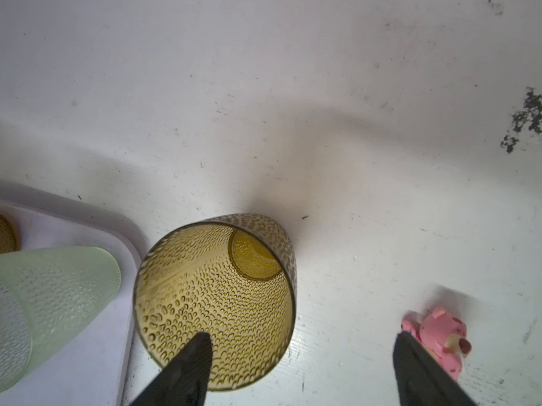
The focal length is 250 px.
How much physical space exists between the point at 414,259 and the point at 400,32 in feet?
0.542

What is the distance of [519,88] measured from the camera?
0.167m

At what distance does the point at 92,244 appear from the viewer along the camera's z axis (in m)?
0.239

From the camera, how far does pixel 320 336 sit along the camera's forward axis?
21.4cm

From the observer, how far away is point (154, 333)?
13.5 centimetres

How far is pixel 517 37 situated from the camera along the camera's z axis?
164mm

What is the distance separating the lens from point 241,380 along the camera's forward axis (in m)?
0.126

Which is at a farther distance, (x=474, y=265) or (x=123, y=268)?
(x=123, y=268)

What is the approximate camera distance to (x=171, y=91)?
0.706 ft

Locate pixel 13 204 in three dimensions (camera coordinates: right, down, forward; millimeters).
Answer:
(-209, 1, 240)

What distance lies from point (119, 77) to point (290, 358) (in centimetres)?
26.1

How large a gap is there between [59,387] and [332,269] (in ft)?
0.878

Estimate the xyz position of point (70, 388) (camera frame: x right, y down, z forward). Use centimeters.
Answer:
(-17.8, 15.6, 25.9)

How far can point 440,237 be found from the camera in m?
0.187

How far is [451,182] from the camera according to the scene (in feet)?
0.596

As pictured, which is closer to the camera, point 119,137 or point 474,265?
point 474,265

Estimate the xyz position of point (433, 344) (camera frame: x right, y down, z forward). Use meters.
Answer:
(0.118, 0.096, 0.172)

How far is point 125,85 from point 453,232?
286mm

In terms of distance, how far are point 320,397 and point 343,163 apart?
190 millimetres

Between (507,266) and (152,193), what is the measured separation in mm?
293

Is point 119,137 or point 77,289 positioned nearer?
point 77,289
